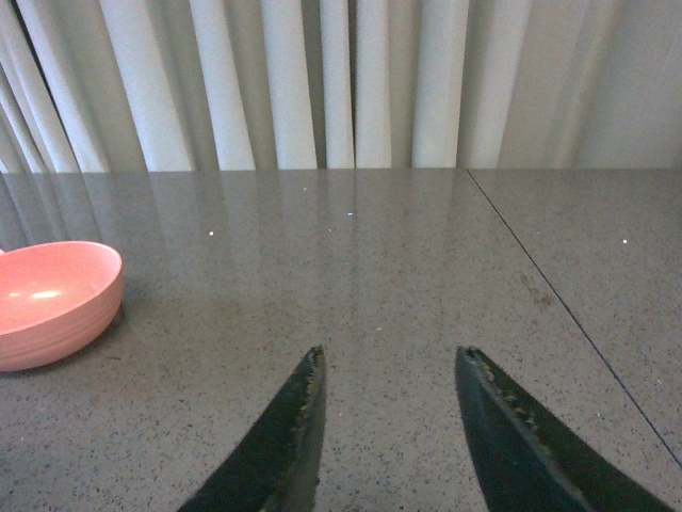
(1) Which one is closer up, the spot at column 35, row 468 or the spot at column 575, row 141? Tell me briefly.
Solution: The spot at column 35, row 468 is closer.
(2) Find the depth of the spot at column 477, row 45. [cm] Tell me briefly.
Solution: Depth: 63.6 cm.
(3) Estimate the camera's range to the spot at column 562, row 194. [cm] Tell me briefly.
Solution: About 61.0 cm from the camera.
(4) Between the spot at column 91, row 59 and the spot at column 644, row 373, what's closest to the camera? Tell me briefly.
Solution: The spot at column 644, row 373 is closest.
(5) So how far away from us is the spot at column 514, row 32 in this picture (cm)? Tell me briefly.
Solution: Roughly 60.4 cm from the viewpoint.
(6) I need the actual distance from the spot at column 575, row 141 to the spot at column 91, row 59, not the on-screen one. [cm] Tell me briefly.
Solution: Roughly 81.2 cm in a straight line.
